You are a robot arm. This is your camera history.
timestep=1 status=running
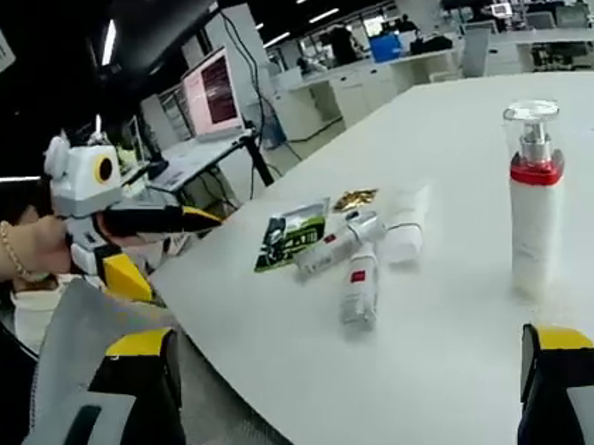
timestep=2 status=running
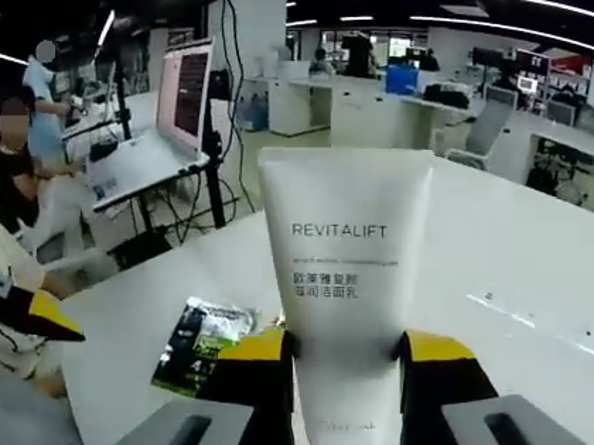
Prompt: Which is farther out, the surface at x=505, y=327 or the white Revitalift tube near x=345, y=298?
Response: the surface at x=505, y=327

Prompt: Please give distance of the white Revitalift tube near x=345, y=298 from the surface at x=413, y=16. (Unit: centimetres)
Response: 621.5 cm

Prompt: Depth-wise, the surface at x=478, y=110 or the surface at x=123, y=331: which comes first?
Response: the surface at x=123, y=331

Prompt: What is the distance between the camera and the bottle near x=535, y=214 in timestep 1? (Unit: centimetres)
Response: 15.9 cm

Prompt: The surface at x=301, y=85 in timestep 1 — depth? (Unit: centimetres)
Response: 335.3 cm

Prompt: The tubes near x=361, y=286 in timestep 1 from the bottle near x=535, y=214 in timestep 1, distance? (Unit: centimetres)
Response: 17.4 cm

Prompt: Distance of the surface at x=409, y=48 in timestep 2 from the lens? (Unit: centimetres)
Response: 467.8 cm

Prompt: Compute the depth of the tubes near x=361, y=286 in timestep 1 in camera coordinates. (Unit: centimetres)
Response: 28.3 cm

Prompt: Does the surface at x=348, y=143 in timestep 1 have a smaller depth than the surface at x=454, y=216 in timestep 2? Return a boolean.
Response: false

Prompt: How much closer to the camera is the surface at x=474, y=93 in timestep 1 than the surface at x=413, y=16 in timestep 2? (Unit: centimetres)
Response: 368.0 cm

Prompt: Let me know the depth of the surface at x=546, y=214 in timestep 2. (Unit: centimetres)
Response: 60.2 cm

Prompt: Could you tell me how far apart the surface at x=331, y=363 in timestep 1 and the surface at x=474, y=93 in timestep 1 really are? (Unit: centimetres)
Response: 85.3 cm

